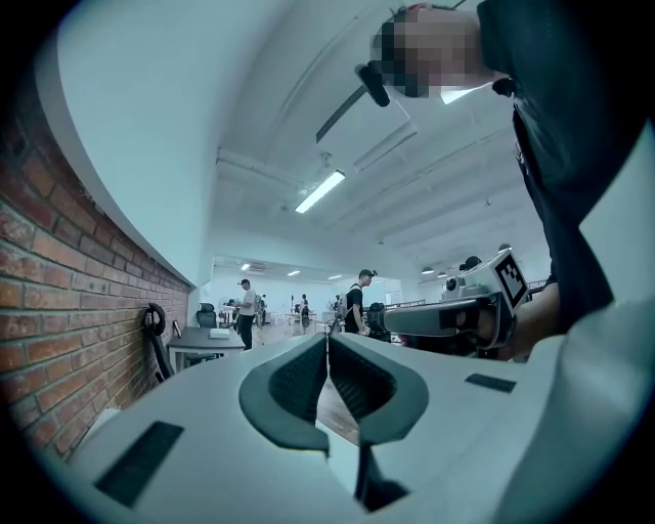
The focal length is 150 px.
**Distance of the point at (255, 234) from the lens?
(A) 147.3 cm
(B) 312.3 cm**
B

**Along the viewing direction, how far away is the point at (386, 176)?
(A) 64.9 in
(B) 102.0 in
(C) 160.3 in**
B

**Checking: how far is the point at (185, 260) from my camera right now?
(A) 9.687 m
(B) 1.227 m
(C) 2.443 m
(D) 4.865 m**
B

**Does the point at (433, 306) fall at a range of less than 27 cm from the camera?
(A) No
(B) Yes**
B

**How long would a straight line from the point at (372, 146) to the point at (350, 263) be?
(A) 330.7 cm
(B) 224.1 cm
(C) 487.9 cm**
A

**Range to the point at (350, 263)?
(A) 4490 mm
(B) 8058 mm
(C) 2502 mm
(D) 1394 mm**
A

